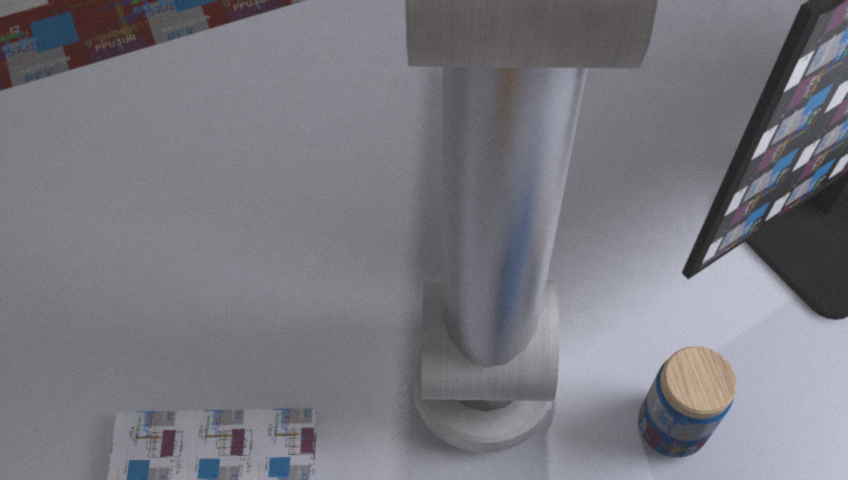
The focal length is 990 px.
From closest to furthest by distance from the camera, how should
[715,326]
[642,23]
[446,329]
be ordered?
[642,23], [446,329], [715,326]

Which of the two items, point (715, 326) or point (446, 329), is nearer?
point (446, 329)

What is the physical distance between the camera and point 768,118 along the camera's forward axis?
24.85 inches

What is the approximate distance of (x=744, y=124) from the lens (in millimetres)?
1056

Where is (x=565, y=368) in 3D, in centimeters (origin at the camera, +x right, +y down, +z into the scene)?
(13.2, 11.9, 91.9)

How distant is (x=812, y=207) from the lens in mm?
991

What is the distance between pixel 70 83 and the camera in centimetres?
109.7

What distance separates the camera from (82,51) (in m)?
1.912

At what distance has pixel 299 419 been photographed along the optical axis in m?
0.882

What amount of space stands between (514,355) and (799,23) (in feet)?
1.093

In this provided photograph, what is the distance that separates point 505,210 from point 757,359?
1.473 feet

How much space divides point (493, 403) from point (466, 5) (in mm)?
489

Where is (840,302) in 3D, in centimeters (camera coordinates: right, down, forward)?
(39.5, 5.9, 93.8)

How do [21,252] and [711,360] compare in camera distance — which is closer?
[711,360]

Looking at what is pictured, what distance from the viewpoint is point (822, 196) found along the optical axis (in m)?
0.976

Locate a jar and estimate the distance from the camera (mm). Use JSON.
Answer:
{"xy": [687, 401], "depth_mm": 784}

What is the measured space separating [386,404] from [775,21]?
0.632 metres

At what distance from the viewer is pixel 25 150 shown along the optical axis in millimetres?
1053
